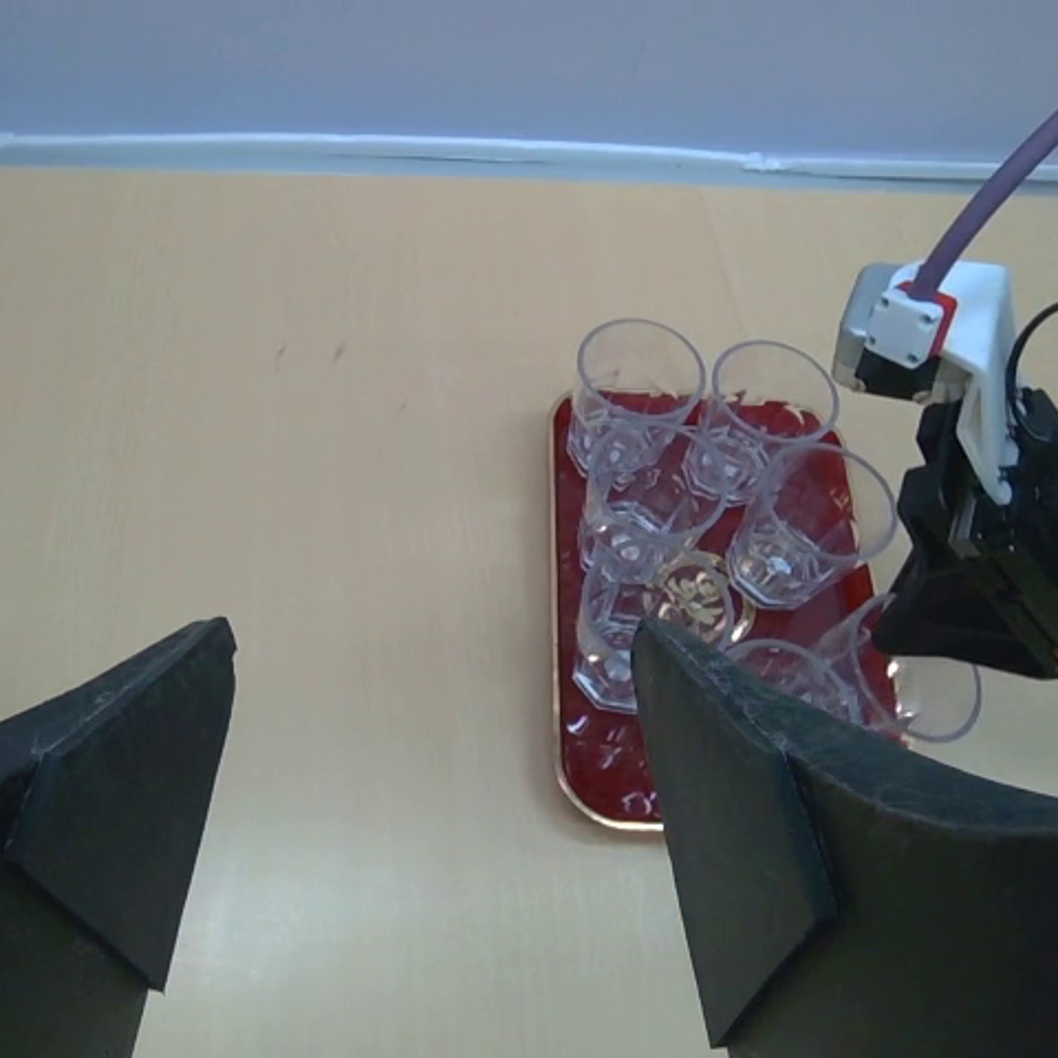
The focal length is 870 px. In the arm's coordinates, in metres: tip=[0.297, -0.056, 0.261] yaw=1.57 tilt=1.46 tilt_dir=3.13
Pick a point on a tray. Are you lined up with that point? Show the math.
Tray: pixel (605, 776)
Where the gripper would land if lowered straight down: (404, 899)
Gap right in the picture ≈ 0.087 m
Gap up in the picture ≈ 0.051 m
Picture right, in the arm's axes = (cos(yaw), sin(yaw)) = (cos(1.57), sin(1.57)) = (0.001, 1.000)
Picture up, in the arm's axes = (-sin(yaw), cos(yaw)) = (-1.000, 0.001)
Move = gap right × picture right + gap up × picture up = 0.087 × (0.001, 1.000) + 0.051 × (-1.000, 0.001) = (-0.051, 0.087) m
New position = tip + move = (0.297, -0.056) + (-0.051, 0.087) = (0.246, 0.031) m
Length of the move = √((-0.051)² + 0.087²) = 0.101 m
Lined up (within 0.02 m)? 0.101 ≥ 0.02, so no
